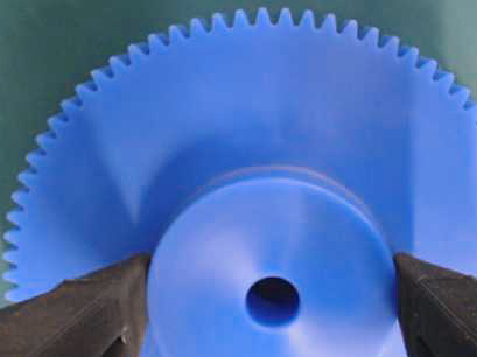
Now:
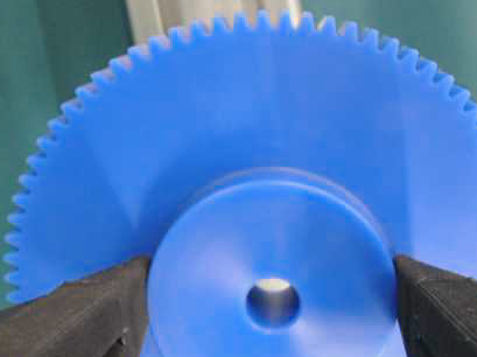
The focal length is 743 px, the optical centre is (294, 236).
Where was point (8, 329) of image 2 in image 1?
on the gripper
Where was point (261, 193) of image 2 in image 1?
moved
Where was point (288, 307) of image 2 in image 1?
moved
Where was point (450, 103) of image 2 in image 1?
moved
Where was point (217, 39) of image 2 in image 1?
moved
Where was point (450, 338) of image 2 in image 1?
on the gripper
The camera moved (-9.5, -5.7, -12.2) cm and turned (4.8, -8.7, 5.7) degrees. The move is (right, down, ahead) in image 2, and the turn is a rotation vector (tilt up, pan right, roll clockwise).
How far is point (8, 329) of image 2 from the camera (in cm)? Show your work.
Match in image 1: it moves with the camera, so can't triangulate
Depth ≈ 11.2 cm
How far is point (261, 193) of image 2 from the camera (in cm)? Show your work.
Match in image 1: it moved, so can't triangulate
Depth ≈ 15.2 cm
